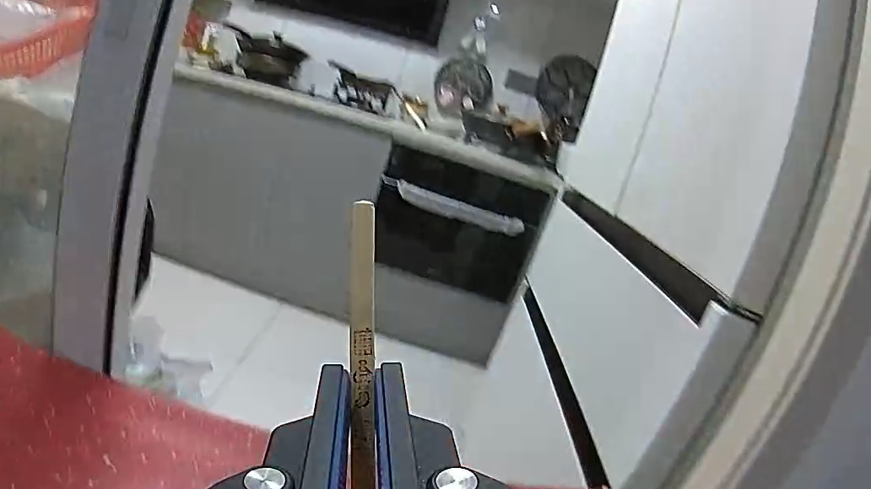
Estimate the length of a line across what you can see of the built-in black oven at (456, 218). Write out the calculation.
Physical size ~ 42.3 cm
Endpoints: (437, 281), (472, 167)
Size in the image = sqrt((472 - 437)**2 + (281 - 167)**2) = 119 px
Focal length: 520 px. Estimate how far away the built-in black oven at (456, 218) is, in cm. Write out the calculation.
Distance = focal length * physical size / size in the image = 520 * 42.3 / 119 = 184.8 cm
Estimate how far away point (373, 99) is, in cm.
199.1
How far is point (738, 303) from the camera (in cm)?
43.2
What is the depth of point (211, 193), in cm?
192.4
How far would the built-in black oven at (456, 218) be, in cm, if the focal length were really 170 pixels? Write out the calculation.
Distance = focal length * physical size / size in the image = 170 * 42.3 / 119 = 60.4 cm
